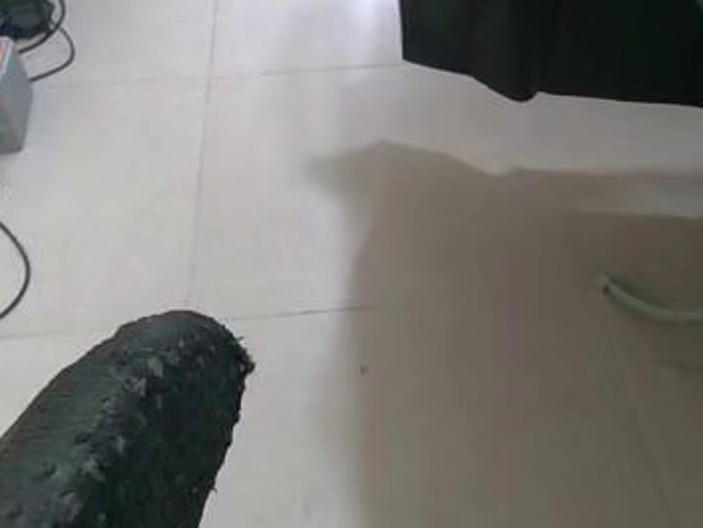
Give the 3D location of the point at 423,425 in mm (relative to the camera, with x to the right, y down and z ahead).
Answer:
(81, 182, 910)

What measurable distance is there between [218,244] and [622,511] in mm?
599

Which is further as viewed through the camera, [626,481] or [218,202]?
[218,202]

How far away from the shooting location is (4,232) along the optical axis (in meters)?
1.12

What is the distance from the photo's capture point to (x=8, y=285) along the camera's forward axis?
1055 millimetres

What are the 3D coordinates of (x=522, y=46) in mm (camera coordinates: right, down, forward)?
(191, -243, 890)

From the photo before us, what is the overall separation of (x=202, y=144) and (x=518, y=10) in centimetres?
54.4

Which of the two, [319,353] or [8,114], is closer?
[319,353]

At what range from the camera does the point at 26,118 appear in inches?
49.25

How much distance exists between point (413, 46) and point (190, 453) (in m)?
0.95

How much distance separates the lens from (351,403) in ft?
3.05

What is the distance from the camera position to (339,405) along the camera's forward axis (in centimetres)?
92.9

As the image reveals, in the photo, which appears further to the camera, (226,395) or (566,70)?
(566,70)

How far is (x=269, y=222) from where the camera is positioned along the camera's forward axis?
111.2 cm

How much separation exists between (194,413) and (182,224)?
3.430 ft

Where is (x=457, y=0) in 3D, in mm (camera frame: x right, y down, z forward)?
(118, -294, 896)

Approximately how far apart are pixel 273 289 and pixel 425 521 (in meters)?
0.35

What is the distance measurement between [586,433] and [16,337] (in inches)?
26.65

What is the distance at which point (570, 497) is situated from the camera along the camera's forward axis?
848 mm

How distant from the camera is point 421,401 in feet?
3.05

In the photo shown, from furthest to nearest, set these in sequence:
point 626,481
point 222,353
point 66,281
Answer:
point 66,281, point 626,481, point 222,353

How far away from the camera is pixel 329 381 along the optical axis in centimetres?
95.1

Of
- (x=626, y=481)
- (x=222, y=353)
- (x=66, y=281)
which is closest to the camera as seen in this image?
(x=222, y=353)
